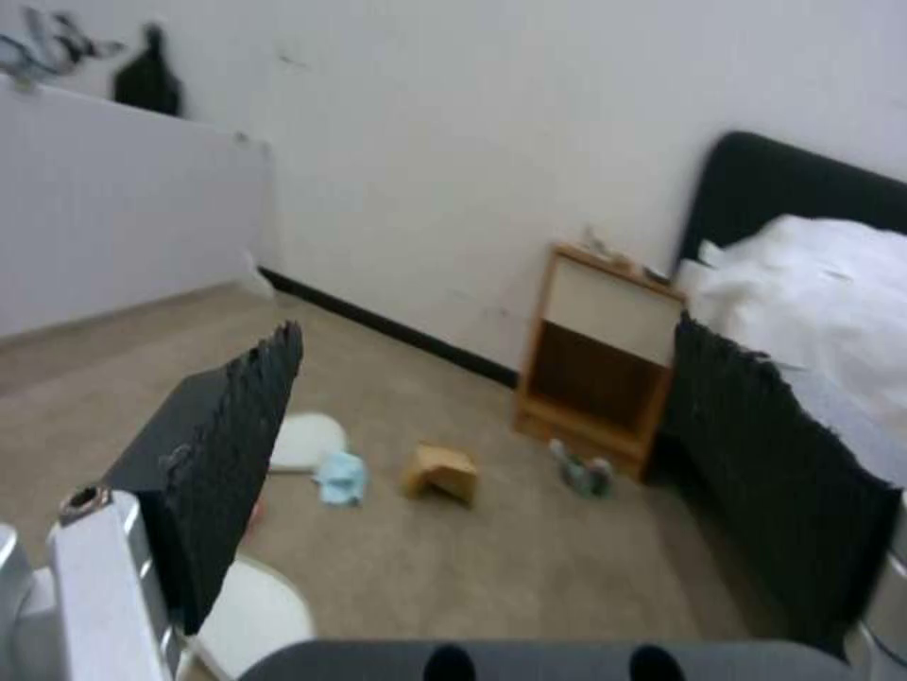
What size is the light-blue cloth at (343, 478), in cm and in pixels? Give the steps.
Physical size ≈ 10.3 cm
Opposite edges: (314, 478), (367, 478)
Size in pixels = 367 - 314 = 53 px
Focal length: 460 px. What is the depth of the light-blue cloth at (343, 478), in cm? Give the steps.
Distance from the camera = focal length * physical size / size in pixels = 460 * 10.3 / 53 = 89.4 cm
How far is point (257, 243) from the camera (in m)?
1.75
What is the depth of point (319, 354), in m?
1.42
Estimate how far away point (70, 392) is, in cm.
90.6
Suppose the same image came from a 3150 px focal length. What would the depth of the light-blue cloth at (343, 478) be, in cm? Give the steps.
Distance from the camera = focal length * physical size / size in pixels = 3150 * 10.3 / 53 = 612.2 cm
